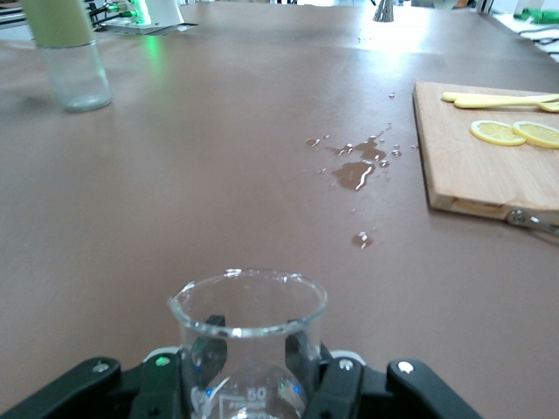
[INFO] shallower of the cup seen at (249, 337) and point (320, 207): the cup seen at (249, 337)
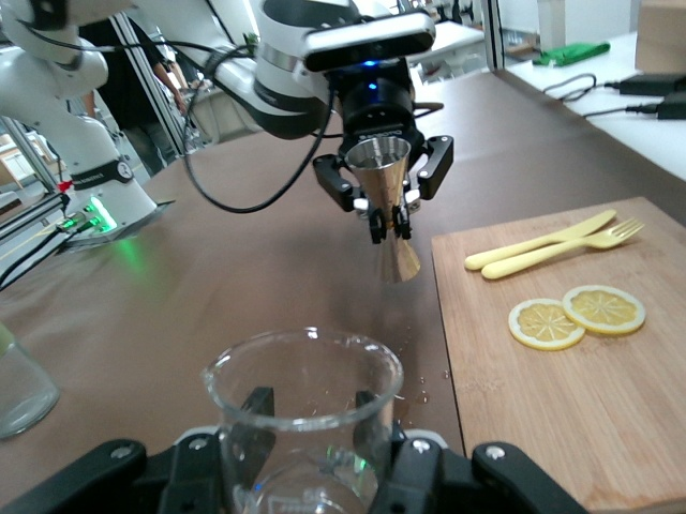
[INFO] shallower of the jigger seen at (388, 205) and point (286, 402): point (286, 402)
